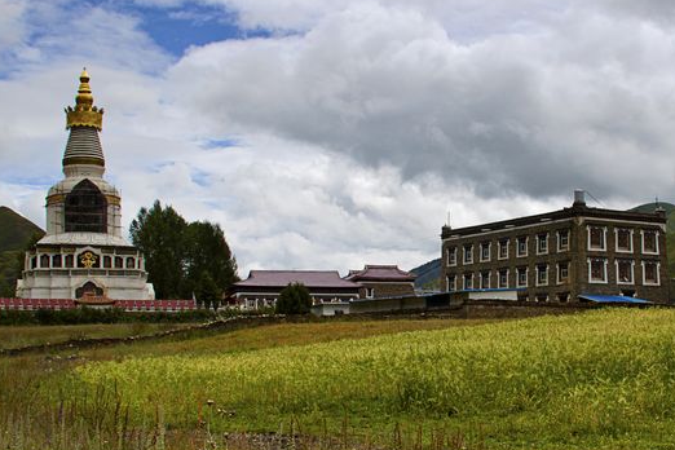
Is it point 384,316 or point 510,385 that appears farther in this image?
point 384,316

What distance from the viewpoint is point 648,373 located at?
59.5ft

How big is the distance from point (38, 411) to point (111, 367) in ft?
42.8

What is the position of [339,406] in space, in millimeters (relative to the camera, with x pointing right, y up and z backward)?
(43, -3719, -18935)

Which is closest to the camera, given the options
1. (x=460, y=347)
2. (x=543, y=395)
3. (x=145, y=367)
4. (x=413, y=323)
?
(x=543, y=395)

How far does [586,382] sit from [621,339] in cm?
399

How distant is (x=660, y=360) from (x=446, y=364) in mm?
4812

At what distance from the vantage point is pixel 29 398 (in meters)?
19.1

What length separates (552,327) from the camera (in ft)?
92.9

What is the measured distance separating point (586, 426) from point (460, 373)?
5.05m

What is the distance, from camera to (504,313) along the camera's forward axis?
143 ft

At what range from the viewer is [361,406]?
61.8ft

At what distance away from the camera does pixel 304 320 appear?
4493 centimetres

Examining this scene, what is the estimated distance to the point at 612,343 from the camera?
21550 millimetres

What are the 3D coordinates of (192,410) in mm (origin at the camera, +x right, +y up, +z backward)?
(-2978, -3860, -19560)

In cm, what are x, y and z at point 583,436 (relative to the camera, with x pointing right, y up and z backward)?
(395, -340, -1440)

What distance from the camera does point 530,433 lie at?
587 inches

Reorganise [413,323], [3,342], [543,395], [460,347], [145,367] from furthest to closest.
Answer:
[3,342] → [413,323] → [145,367] → [460,347] → [543,395]

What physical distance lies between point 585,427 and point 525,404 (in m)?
2.48

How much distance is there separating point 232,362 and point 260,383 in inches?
217

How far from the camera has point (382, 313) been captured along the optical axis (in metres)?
44.7

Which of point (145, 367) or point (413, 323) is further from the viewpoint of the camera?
point (413, 323)

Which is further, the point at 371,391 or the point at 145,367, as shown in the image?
the point at 145,367
